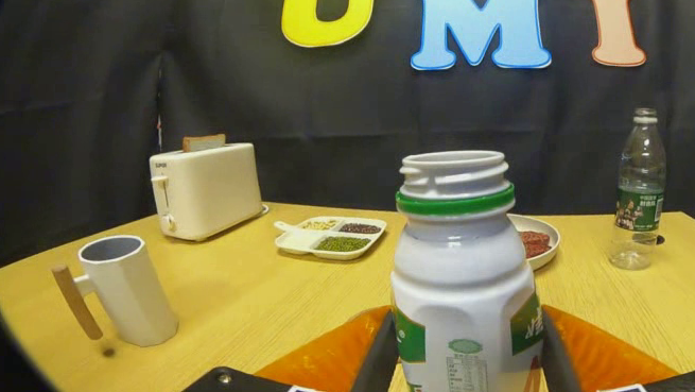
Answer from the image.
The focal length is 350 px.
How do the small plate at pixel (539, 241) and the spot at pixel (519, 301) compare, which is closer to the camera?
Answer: the spot at pixel (519, 301)
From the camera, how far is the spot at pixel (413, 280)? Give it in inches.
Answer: 4.3 inches
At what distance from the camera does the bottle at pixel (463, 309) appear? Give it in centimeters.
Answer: 9.8 centimeters
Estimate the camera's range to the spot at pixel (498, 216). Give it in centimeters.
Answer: 10.1 centimeters
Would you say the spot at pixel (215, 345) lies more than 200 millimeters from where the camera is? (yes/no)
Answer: yes
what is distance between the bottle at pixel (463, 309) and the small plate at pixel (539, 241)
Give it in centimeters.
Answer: 37.0 centimeters
